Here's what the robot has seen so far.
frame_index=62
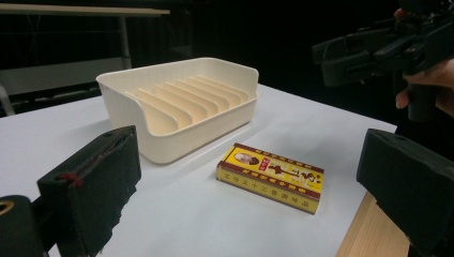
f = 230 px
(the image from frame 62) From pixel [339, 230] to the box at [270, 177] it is 8.7 cm.
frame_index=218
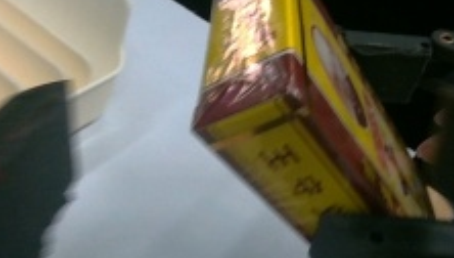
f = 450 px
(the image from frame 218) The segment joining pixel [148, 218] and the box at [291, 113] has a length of 21.7 cm.
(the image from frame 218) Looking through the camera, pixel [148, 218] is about 28.2 cm away.
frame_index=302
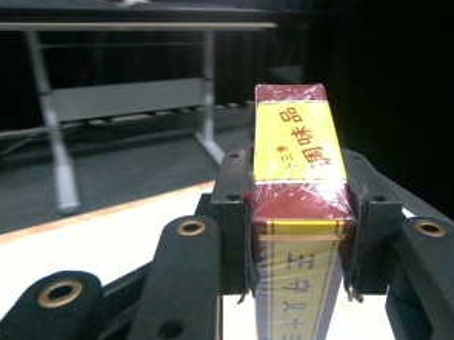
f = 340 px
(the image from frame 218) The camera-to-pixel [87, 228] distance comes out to 26.2 cm.
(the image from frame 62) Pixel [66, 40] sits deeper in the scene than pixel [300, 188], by 133.4 cm.
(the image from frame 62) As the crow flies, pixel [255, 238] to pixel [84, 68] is 185.4 cm.
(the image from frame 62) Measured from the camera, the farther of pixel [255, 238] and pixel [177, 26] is pixel [177, 26].
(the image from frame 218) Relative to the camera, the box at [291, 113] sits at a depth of 8.3 cm.
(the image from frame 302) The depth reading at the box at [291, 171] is 7.5 cm.
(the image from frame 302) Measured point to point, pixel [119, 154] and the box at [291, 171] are 190.3 cm apart.
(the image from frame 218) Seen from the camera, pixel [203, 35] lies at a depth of 46.9 cm.
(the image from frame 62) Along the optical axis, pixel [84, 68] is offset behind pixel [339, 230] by 141.8 cm.
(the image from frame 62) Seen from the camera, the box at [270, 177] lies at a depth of 26.6 cm.
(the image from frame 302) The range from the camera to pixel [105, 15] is 101.7 cm.
